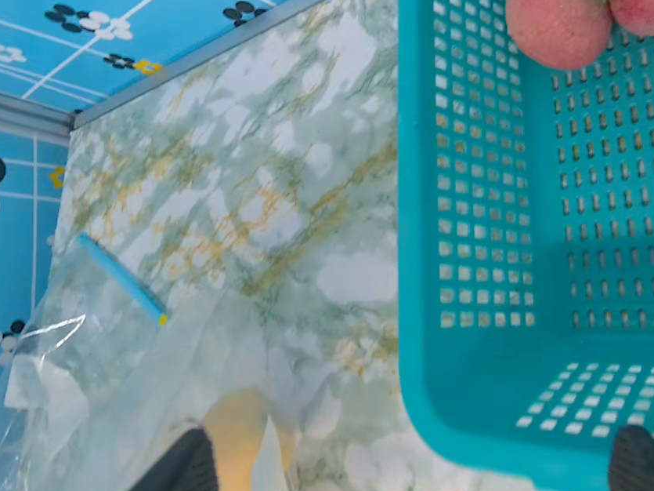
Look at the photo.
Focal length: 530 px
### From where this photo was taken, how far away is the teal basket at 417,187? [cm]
25.4 centimeters

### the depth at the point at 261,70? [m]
0.519 meters

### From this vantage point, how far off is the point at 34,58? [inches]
26.4 inches

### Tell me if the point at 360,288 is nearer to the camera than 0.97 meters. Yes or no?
yes

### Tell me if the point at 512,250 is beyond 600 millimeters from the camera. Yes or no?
no

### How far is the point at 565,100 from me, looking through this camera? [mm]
303 millimeters

